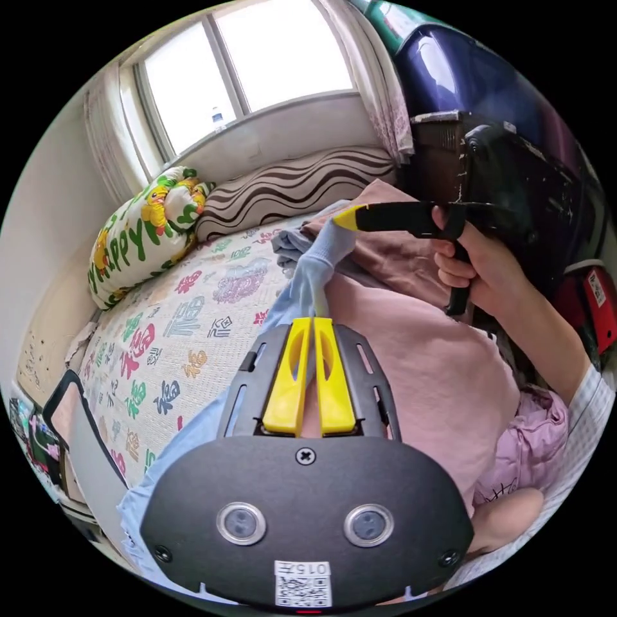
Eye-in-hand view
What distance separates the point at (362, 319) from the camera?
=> Its depth is about 18.0 cm.
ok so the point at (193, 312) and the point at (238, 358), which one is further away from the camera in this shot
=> The point at (193, 312), by depth.
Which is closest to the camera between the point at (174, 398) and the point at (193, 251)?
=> The point at (174, 398) is closer.
